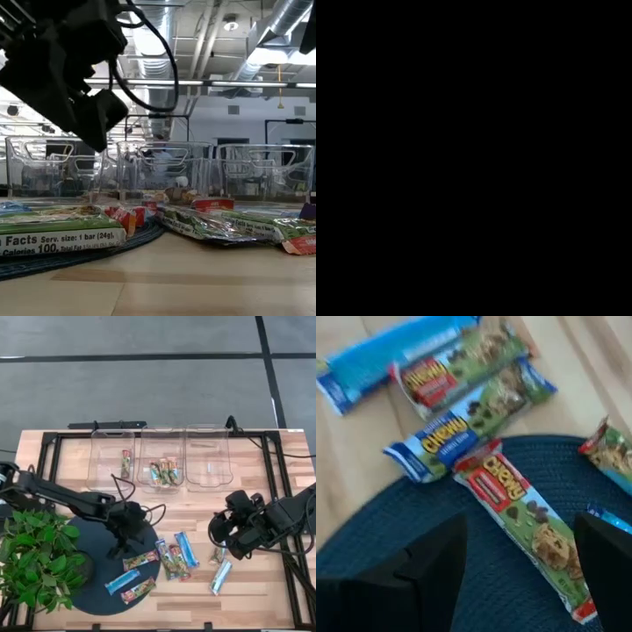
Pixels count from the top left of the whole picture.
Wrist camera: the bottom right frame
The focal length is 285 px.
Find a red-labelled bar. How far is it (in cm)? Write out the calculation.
Location: (535, 522)
Endpoints: (518, 546), (556, 514)
Apparent span = √((556 − 518)² + (546 − 514)²) = 50 px
True span ≈ 3.2 cm
Distance from the camera = focal length × true span / apparent span = 285 × 3.2 / 50 = 18.2 cm
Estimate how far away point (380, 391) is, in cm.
20.6
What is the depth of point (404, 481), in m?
0.185
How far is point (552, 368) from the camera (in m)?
0.246
